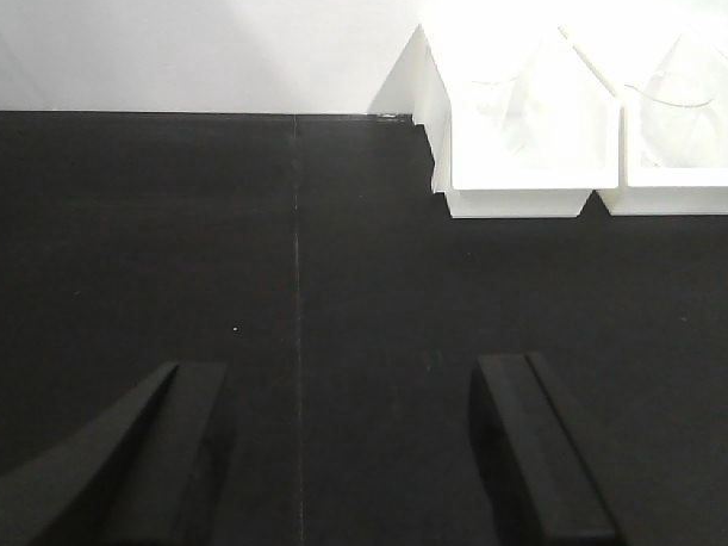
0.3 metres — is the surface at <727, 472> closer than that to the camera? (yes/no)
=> No
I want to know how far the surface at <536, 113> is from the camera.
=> I'd say 0.660 metres.
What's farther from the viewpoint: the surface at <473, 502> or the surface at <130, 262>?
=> The surface at <130, 262> is the more distant one.
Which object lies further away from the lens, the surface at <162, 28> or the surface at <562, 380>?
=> It would be the surface at <162, 28>.
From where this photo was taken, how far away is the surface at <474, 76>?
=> About 0.657 metres.
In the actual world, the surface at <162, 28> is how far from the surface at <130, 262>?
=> About 0.281 metres apart.
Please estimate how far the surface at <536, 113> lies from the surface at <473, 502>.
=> Around 0.448 metres.
